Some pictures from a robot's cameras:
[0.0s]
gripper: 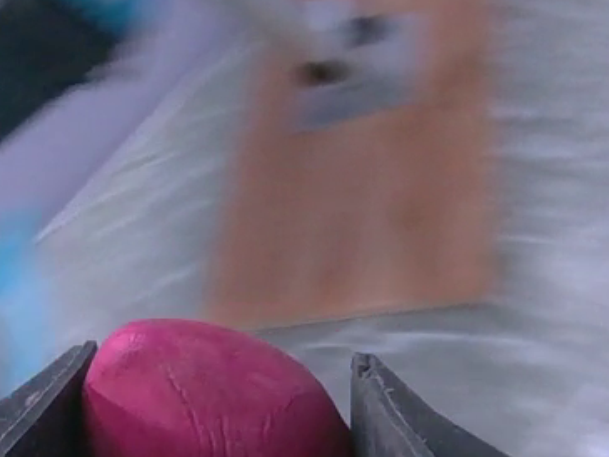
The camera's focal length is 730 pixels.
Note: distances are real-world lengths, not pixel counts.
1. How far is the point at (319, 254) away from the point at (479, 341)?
5 in.
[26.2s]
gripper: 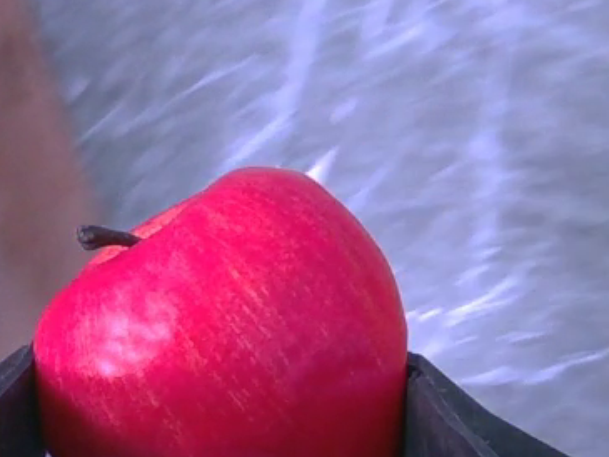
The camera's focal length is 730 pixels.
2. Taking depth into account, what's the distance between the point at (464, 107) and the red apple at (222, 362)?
11 in.
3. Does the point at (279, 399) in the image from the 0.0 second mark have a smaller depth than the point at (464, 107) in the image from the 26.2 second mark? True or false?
True.
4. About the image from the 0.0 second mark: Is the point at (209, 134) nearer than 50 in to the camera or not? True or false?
True.
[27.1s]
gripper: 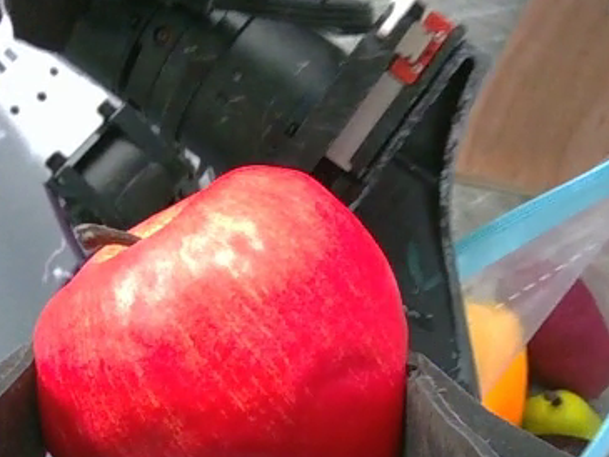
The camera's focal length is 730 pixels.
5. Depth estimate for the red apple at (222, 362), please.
5 in.
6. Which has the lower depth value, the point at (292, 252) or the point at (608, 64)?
The point at (292, 252).
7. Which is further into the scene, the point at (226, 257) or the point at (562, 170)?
The point at (562, 170).
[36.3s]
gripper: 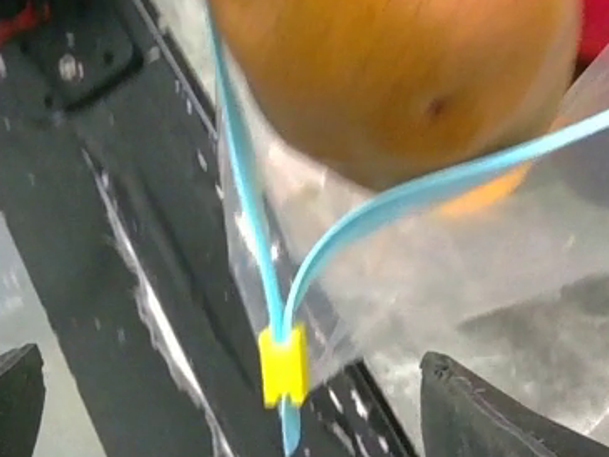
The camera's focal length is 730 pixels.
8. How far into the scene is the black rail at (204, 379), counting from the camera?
13 in.
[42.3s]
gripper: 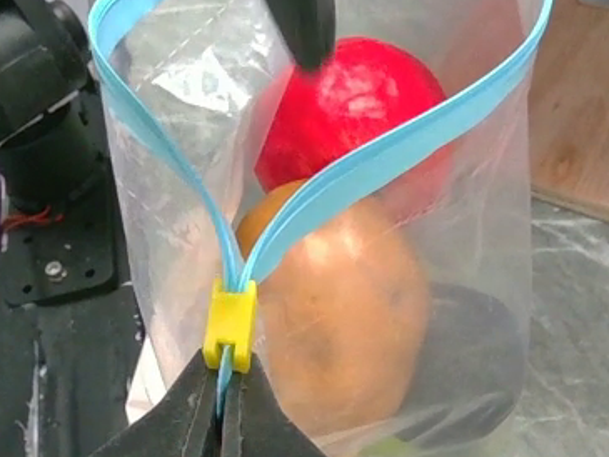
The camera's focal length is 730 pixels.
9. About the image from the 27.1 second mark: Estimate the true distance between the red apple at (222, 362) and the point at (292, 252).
1 in.
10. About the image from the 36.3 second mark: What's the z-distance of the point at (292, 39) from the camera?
5 in.
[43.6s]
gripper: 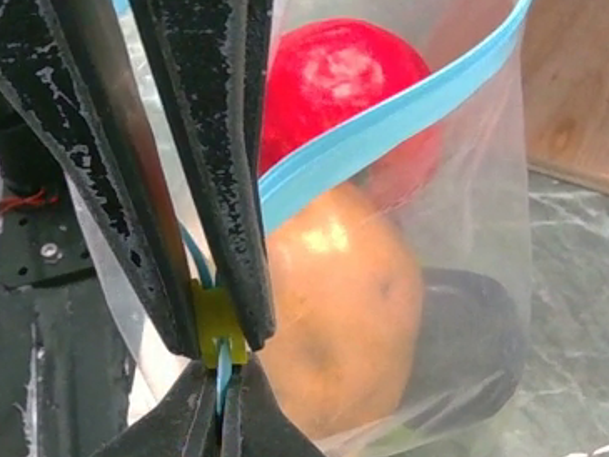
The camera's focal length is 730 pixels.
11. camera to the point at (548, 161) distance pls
17 in.
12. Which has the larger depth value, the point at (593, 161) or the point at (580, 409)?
The point at (593, 161).
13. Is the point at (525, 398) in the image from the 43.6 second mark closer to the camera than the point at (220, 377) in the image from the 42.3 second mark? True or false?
False.
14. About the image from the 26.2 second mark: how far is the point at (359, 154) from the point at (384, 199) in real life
1 in.
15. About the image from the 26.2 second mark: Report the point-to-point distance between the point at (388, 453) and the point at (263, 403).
1 in.
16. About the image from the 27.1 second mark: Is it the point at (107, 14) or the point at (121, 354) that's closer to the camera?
The point at (121, 354).
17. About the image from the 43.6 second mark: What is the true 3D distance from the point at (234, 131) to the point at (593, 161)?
14 in.
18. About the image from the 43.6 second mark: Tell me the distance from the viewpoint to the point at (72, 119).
4 in.
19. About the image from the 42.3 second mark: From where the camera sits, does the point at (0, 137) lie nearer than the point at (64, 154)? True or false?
True.
